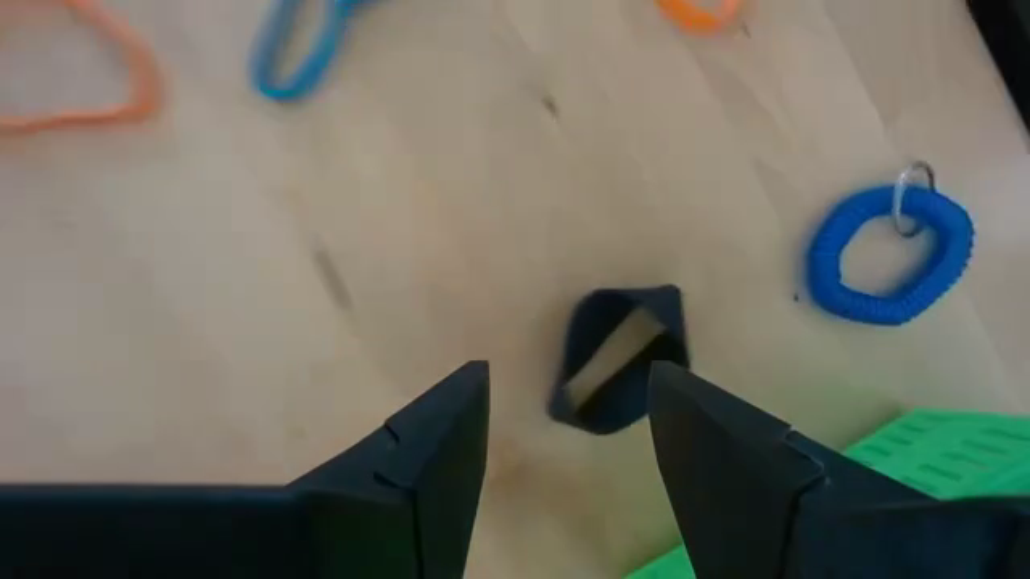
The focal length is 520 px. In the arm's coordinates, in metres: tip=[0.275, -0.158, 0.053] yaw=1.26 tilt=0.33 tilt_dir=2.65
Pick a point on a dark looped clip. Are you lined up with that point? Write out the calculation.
Dark looped clip: pixel (613, 407)
Where the gripper would land: (539, 348)
Offset right in the picture ≈ 0.023 m
Offset up in the picture ≈ -0.018 m
Picture right, in the arm's axes = (cos(yaw), sin(yaw)) = (cos(1.26), sin(1.26)) = (0.306, 0.952)
Picture up, in the arm's axes = (-sin(yaw), cos(yaw)) = (-0.952, 0.306)
Move = offset right * picture right + offset up * picture up = 0.023 * (0.306, 0.952) + (-0.018) * (-0.952, 0.306) = (0.024, 0.016) m
Target = tip + move = (0.275, -0.158) + (0.024, 0.016) = (0.299, -0.142) m
Length of the move = sqrt(0.024^2 + 0.016^2) = 0.029 m
Lined up (within 0.02 m)? 0.029 >= 0.02, so no
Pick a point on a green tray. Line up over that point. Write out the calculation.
Green tray: pixel (953, 452)
Where the gripper would land: (539, 348)
Offset right in the picture ≈ 0.116 m
Offset up in the picture ≈ -0.027 m
Picture right, in the arm's axes = (cos(yaw), sin(yaw)) = (cos(1.26), sin(1.26)) = (0.306, 0.952)
Picture up, in the arm's axes = (-sin(yaw), cos(yaw)) = (-0.952, 0.306)
Move = offset right * picture right + offset up * picture up = 0.116 * (0.306, 0.952) + (-0.027) * (-0.952, 0.306) = (0.061, 0.102) m
Target = tip + move = (0.275, -0.158) + (0.061, 0.102) = (0.336, -0.056) m
Length of the move = sqrt(0.061^2 + 0.102^2) = 0.119 m
Lined up to begin with (within 0.02 m)? 0.119 >= 0.02, so no
